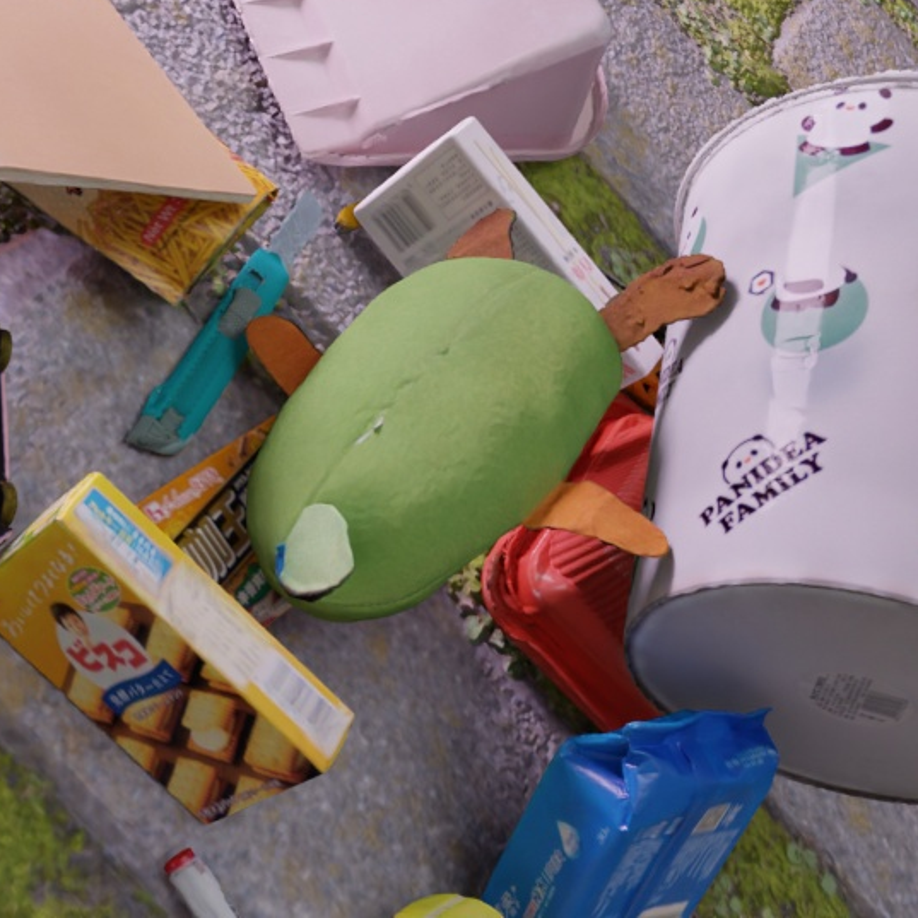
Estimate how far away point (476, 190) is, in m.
0.797
